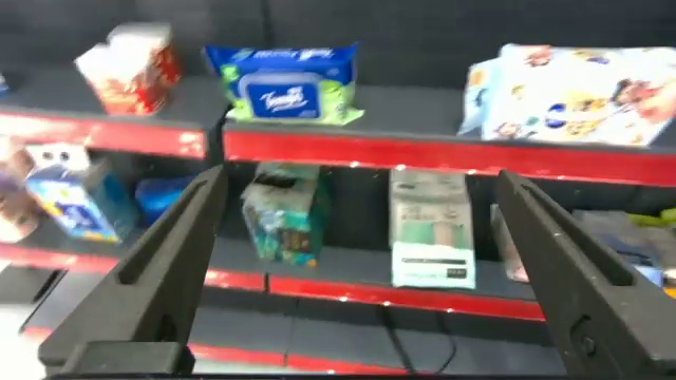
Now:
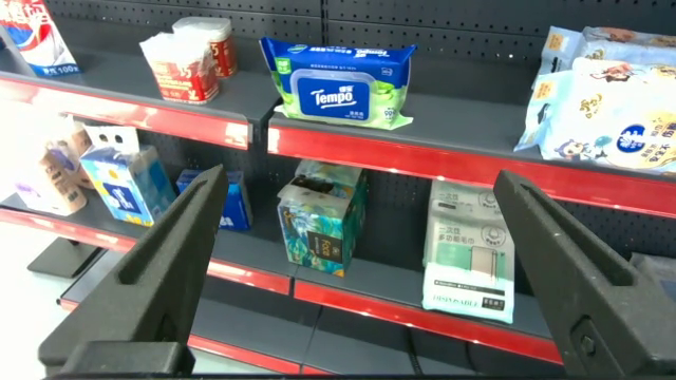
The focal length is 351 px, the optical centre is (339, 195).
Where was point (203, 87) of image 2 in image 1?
[150, 98]
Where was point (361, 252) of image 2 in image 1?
[330, 241]
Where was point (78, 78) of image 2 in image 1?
[11, 98]
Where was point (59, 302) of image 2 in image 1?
[23, 329]
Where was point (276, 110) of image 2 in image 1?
[228, 116]
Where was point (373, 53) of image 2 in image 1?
[318, 53]
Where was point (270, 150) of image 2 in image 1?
[227, 156]
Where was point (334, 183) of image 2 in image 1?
[296, 177]
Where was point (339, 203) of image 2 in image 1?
[303, 197]
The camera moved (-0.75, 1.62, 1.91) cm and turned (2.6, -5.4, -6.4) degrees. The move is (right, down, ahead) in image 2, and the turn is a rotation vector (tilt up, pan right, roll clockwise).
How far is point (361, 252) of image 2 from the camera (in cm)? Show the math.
Same point in image 1: (330, 241)
Lens distortion: small
Corrected for the turn = (330, 241) rotated by (-2.6, 5.4, 6.4) degrees = (357, 258)
Parallax in y = 258 - 252 = 6 px, too small to triangulate
Depth ≈ 80.4 cm
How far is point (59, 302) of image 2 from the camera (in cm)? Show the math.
Same point in image 1: (23, 329)
Lens distortion: small
Corrected for the turn = (23, 329) rotated by (-2.6, 5.4, 6.4) degrees = (62, 304)
Parallax in x = 62 - 59 = 3 px, too small to triangulate
Depth ≈ 104.2 cm
